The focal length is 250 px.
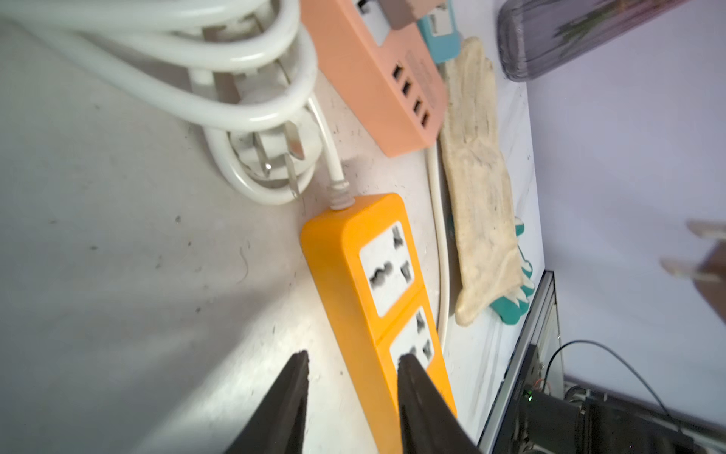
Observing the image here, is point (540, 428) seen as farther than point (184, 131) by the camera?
Yes

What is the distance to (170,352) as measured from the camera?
0.09m

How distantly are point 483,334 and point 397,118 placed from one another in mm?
258

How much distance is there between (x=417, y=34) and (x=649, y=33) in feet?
1.57

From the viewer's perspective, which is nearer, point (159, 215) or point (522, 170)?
point (159, 215)

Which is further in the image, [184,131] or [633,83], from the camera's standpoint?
[633,83]

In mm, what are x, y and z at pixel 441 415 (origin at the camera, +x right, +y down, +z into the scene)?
(22, 47, 66)

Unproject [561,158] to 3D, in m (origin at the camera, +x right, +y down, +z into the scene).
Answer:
(0.388, -0.116, 0.482)

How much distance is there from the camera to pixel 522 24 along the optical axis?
1.110ft

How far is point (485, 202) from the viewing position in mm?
256

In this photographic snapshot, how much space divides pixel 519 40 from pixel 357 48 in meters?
0.35

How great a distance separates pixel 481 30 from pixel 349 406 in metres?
0.38

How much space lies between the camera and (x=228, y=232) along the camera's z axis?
104mm

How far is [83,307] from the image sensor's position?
0.08 m

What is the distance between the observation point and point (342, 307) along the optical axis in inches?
4.89

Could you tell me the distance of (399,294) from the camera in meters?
0.13

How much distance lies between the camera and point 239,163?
0.10m

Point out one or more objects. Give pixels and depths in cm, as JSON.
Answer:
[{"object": "orange power strip", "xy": [334, 255], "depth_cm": 11.1}]
